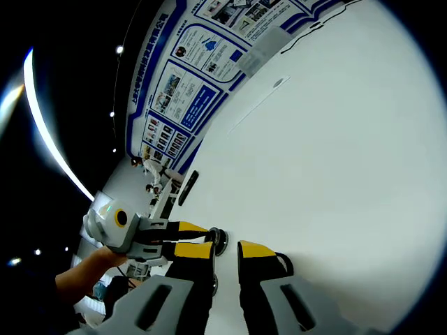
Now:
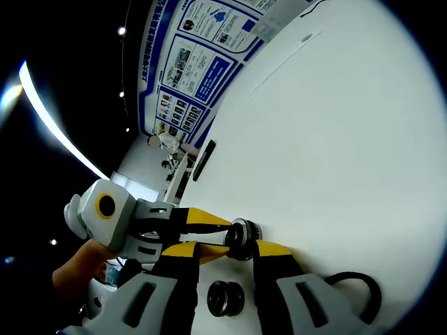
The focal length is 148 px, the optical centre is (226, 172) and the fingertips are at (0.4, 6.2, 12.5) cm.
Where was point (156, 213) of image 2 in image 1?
[155, 226]
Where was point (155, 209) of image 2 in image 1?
[154, 223]
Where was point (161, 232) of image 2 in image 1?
[161, 239]
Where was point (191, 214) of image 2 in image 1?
[181, 225]
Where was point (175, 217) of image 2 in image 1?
[170, 228]
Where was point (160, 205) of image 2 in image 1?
[157, 220]
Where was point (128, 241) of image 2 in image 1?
[134, 246]
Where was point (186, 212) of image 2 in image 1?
[178, 224]
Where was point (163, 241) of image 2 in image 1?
[162, 243]
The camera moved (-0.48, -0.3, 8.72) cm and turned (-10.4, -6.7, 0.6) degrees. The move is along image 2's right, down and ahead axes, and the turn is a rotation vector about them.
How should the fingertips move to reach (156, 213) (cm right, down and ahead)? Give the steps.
Same point in image 1: (155, 226)
Lens distortion: too large to triangulate
Estimated depth ≈ 15.5 cm
Right of the camera ≈ -8.2 cm
Down from the camera ≈ 4.9 cm
From the fingertips = (right, down, depth) - fingertips = (-8.2, 4.9, 15.5) - (0.4, 6.2, 12.5) = (-8.6, -1.3, 3.0) cm
Between the fingers? no
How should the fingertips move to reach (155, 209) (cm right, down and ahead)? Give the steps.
Same point in image 1: (154, 223)
Lens distortion: too large to triangulate
Estimated depth ≈ 16.2 cm
Right of the camera ≈ -8.6 cm
Down from the camera ≈ 4.4 cm
From the fingertips = (right, down, depth) - fingertips = (-8.6, 4.4, 16.2) - (0.4, 6.2, 12.5) = (-9.0, -1.8, 3.7) cm
Between the fingers? no
